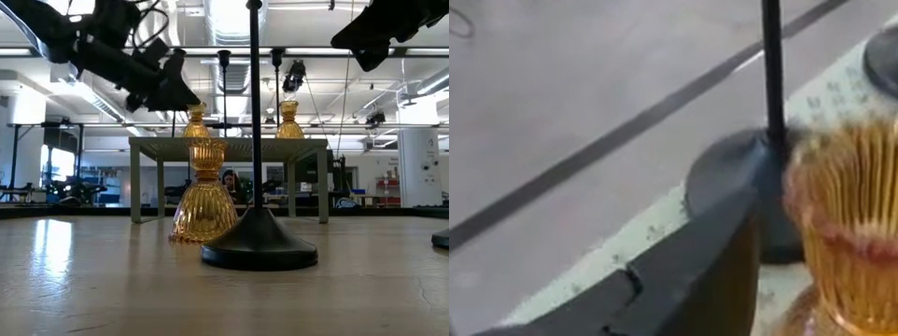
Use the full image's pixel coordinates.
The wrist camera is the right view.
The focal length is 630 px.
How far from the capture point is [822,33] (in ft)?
7.419

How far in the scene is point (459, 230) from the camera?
1732mm

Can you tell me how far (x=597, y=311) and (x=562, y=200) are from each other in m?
1.717

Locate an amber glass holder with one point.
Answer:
(891, 245)

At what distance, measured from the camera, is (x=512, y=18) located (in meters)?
2.612

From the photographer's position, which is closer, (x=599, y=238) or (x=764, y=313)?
(x=764, y=313)

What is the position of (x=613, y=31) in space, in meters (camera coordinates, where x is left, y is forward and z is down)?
(0.218, 2.444, -0.513)

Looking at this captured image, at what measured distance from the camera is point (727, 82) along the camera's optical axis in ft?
6.841

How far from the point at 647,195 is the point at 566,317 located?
1659mm

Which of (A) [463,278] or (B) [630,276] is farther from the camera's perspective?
(A) [463,278]

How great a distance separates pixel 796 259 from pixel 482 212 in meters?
1.644

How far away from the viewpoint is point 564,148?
6.343ft

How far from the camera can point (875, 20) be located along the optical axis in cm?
229.4

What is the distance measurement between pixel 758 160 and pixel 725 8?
2362 mm

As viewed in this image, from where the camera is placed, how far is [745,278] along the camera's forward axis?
9.5cm

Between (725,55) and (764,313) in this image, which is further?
(725,55)

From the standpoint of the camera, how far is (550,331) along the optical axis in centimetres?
6.7

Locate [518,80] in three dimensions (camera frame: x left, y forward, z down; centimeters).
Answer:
(50.0, 225.0, -29.7)
